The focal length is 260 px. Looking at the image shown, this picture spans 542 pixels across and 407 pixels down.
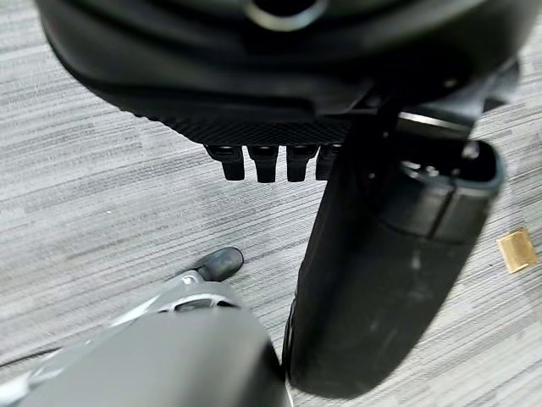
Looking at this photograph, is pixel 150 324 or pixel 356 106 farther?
pixel 150 324

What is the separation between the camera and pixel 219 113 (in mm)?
68

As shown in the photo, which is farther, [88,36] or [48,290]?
[48,290]

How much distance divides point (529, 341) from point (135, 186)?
1.159m

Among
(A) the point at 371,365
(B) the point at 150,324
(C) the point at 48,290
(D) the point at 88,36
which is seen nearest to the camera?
(D) the point at 88,36

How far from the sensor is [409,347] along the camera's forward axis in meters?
0.072

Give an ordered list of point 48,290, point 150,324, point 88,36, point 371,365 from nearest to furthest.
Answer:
point 88,36 → point 371,365 → point 150,324 → point 48,290

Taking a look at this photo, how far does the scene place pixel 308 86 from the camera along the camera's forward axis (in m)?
0.055

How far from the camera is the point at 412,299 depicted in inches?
2.46

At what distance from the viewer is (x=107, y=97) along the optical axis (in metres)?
0.065

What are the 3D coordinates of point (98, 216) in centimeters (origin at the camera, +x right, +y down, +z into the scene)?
(-43.0, 0.9, 60.2)

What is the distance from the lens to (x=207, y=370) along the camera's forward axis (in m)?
0.109

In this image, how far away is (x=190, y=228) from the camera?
2.046 ft

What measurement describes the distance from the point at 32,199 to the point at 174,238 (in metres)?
0.324

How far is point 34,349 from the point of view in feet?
1.853

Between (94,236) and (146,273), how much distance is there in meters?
0.144

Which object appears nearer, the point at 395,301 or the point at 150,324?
the point at 395,301

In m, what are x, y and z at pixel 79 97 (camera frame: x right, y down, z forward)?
(-0.490, -0.274, 0.619)

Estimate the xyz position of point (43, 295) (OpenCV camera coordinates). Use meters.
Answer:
(-0.535, 0.183, 0.574)

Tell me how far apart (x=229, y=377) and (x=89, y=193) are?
0.665 metres

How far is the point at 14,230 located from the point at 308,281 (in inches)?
31.18

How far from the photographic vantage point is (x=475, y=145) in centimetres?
5.7

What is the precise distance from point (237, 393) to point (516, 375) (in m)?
1.003
